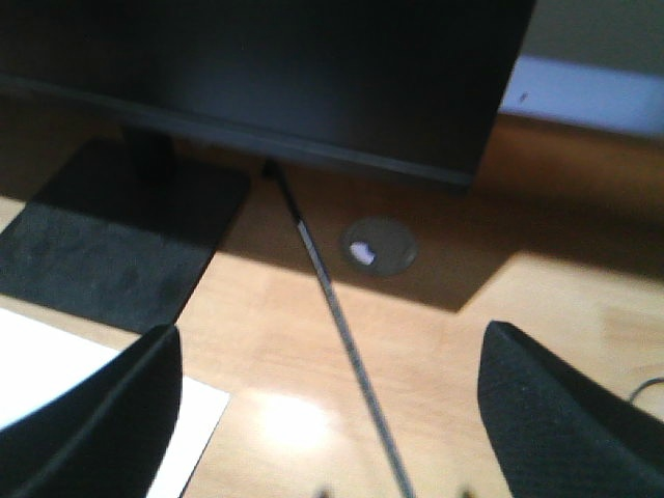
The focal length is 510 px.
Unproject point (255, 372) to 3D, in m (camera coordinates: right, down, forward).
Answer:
(-0.056, 0.100, 0.370)

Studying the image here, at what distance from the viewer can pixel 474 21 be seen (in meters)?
0.213

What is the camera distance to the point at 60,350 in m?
0.369

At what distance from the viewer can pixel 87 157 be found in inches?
20.15

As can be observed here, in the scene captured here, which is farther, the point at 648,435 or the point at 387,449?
the point at 387,449

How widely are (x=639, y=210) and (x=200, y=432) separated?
1.344 ft

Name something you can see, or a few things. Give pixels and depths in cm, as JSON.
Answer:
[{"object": "round grommet", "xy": [379, 246], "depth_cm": 45.6}]

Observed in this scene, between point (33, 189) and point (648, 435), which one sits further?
point (33, 189)

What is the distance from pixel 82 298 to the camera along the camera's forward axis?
0.400m

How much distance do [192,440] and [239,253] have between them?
16.0 cm

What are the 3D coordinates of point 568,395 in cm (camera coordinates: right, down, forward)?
(3.8, 2.6, 8.5)

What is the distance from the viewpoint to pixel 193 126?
0.977ft

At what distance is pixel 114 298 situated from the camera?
401mm

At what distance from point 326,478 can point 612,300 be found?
0.271m

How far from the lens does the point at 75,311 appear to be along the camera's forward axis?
0.392 metres

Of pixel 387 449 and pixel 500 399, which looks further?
pixel 387 449

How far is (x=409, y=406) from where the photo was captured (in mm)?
358

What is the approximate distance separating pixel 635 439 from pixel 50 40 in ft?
1.054
